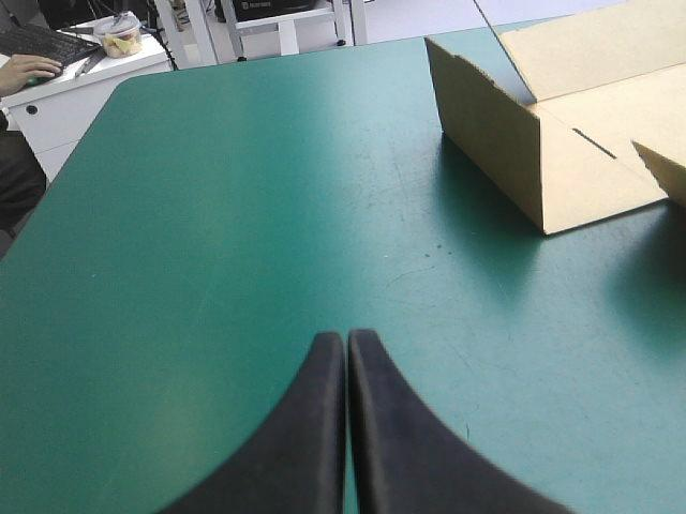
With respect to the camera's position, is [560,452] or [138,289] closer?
[560,452]

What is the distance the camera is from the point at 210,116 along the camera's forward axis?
0.589 meters

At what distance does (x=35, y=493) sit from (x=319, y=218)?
255mm

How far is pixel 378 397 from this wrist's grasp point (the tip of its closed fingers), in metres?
0.034

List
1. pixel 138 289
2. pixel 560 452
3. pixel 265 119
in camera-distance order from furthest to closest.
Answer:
pixel 265 119 → pixel 138 289 → pixel 560 452

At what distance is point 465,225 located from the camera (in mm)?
407

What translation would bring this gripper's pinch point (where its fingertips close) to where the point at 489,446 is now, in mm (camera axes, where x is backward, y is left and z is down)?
(-156, -76, 80)

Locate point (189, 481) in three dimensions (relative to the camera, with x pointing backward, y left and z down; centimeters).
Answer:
(-27.9, 7.8, 13.1)

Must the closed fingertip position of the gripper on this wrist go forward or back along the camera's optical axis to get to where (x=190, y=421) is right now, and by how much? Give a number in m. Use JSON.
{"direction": "forward", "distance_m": 0.186}

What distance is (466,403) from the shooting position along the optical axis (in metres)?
0.295

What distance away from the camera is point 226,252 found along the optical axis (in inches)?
16.29

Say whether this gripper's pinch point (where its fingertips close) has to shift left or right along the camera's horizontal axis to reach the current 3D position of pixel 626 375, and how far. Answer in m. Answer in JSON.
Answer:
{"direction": "right", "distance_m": 0.159}

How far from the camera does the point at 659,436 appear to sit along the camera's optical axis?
0.271m

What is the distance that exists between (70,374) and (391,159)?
1.007 feet

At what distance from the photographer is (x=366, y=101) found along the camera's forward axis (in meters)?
0.575

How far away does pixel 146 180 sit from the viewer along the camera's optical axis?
19.83 inches

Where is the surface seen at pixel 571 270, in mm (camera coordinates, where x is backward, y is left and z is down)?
(-361, -157, 27)

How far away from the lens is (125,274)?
40.7 cm

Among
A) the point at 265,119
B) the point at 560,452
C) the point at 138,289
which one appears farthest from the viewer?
the point at 265,119

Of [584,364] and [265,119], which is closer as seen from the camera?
[584,364]

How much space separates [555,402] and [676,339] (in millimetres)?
87

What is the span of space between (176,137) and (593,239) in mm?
409

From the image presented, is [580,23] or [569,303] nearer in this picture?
[569,303]

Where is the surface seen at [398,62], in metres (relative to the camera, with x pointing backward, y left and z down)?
(-0.639, -0.071, -0.202)

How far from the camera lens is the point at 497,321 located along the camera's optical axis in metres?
0.335

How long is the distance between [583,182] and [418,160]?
137 millimetres

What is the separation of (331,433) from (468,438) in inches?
8.98
